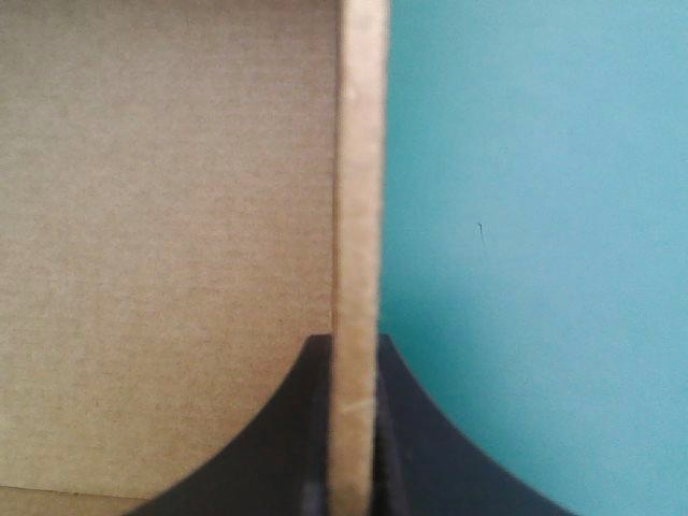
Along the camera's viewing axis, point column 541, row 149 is 0.355 m out.
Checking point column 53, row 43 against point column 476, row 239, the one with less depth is point column 53, row 43.
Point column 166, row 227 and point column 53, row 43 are 0.062 m apart.
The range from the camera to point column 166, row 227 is 0.156 m.
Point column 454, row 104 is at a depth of 0.384 m.
